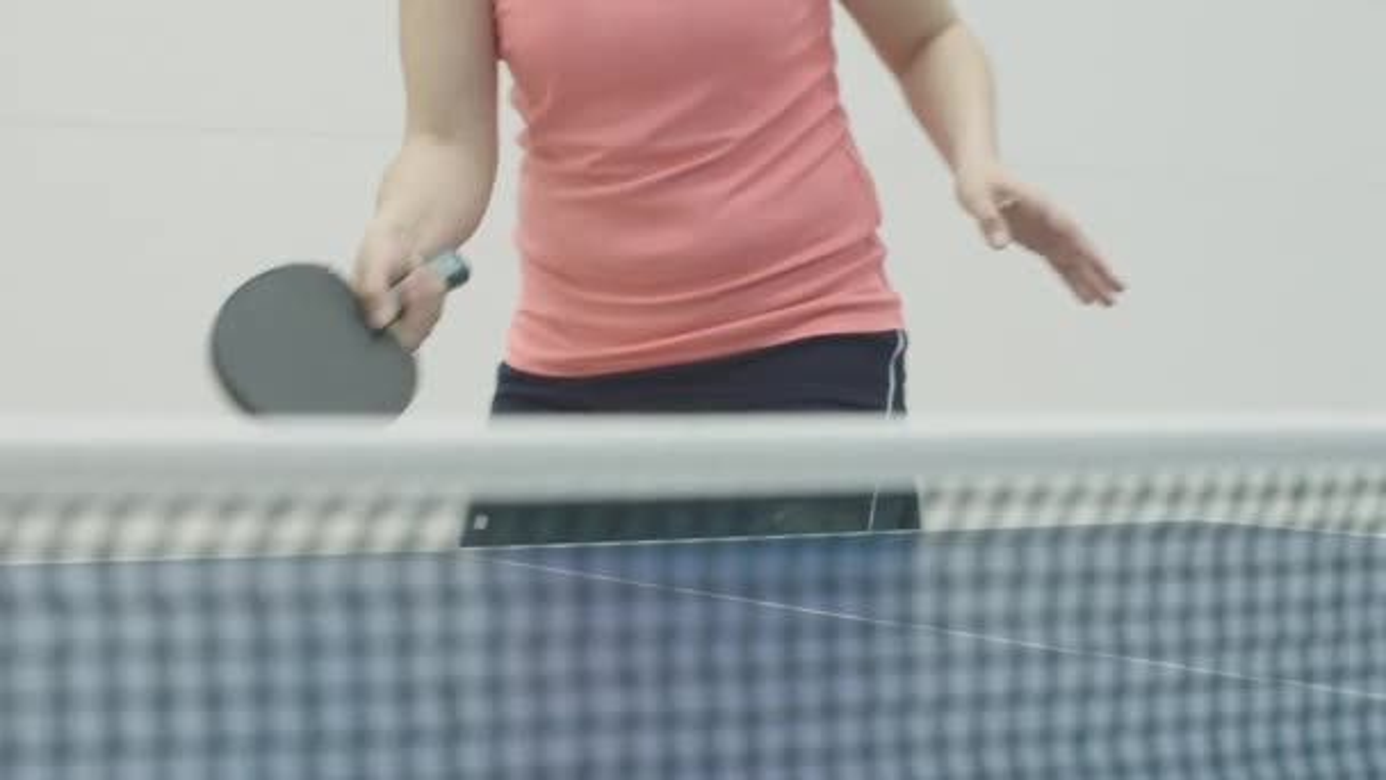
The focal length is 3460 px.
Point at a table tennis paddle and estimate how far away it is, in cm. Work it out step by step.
Pixel: (313, 345)
Endpoints: (213, 347), (466, 281)
Size in pixels = √((466 − 213)² + (347 − 281)²) = 261 px
Real size ≈ 20.3 cm
Depth = focal length × real size / size in pixels = 3460 × 20.3 / 261 = 269.1 cm
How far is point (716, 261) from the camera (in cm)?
279.0
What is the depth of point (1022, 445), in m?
2.300
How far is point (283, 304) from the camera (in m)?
2.716
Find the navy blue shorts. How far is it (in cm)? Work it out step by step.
Pixel: (710, 391)
Endpoints: (473, 509), (901, 404)
Size in pixels = √((901 − 473)² + (509 − 404)²) = 441 px
Real size ≈ 35.9 cm
Depth = focal length × real size / size in pixels = 3460 × 35.9 / 441 = 281.7 cm
